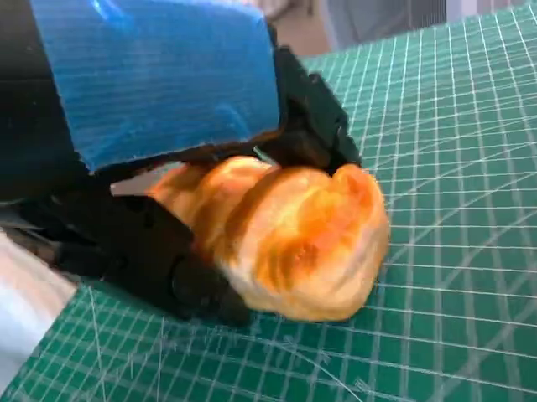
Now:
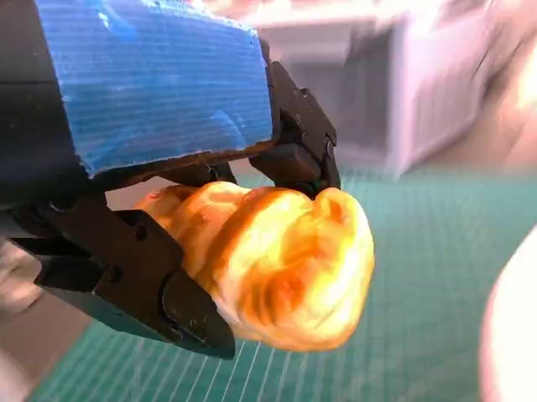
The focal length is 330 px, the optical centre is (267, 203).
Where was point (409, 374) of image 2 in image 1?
[490, 223]
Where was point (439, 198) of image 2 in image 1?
[521, 26]
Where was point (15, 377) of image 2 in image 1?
[62, 284]
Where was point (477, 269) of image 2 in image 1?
out of view
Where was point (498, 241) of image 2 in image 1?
out of view
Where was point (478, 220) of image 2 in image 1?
out of view
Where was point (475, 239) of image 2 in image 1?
out of view
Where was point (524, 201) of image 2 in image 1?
out of view
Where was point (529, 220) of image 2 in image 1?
out of view
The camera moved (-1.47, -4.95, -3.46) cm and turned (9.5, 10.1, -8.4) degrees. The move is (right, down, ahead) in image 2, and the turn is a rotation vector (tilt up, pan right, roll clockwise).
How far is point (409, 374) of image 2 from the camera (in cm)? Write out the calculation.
In image 1: (490, 223)
Lens distortion: small
With the camera's turn undone = (490, 223) rotated by (-9.5, -10.1, 8.4) degrees = (410, 301)
Disparity in y = 301 - 374 = -73 px
Pixels from centre = 301 - 203 = 98 px
Depth = (focal length * move down - pixels from centre * move ahead) / disparity = (330 * (-4.95) - 98 * (-3.46)) / (-73) = (-1633.5 - (-339.08)) / (-73) = -1294.42 / (-73) = 17.7 cm
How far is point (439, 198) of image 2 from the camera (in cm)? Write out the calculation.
In image 1: (521, 26)
Lens distortion: small
With the camera's turn undone = (521, 26) rotated by (-9.5, -10.1, 8.4) degrees = (443, 134)
Disparity in y = 134 - 198 = -64 px
Pixels from centre = 134 - 203 = -69 px
Depth = (focal length * move down - pixels from centre * move ahead) / disparity = (330 * (-4.95) - (-69) * (-3.46)) / (-64) = (-1633.5 - 238.74) / (-64) = -1872.24 / (-64) = 29.3 cm
